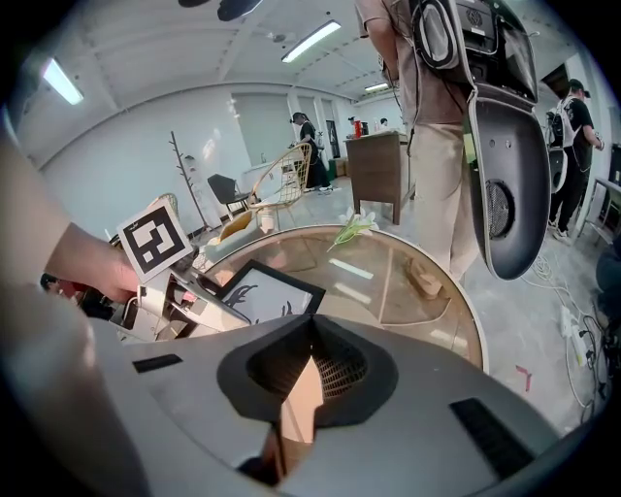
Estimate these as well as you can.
which is deeper pixel (x=338, y=107) or pixel (x=238, y=195)
Answer in a sentence. -> It would be pixel (x=338, y=107).
Depth to pixel (x=385, y=243), please. Answer in a sentence. -> The camera is 32cm from pixel (x=385, y=243).
which is deeper pixel (x=417, y=264) or pixel (x=312, y=190)
Answer in a sentence. -> That's pixel (x=312, y=190).
What's the camera depth reading for pixel (x=280, y=128)? Tell me briefly. -> Close to 297cm.
How far off is pixel (x=296, y=128) from whoever took this picture? Tell me briefly. -> 320cm from the camera.
In three-dimensional space, how far apart are pixel (x=312, y=190) and pixel (x=385, y=243)? Tell me briefly. -> 290cm or so.
